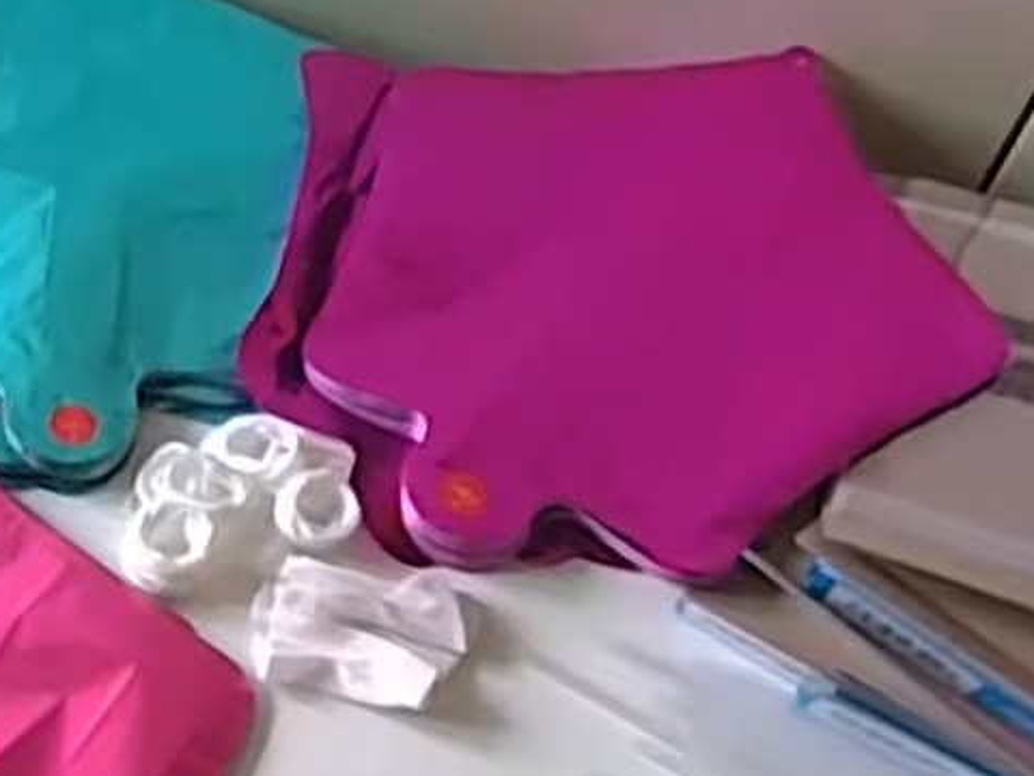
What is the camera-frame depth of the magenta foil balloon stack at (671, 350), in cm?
54.6
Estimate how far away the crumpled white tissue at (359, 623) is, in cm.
47.2
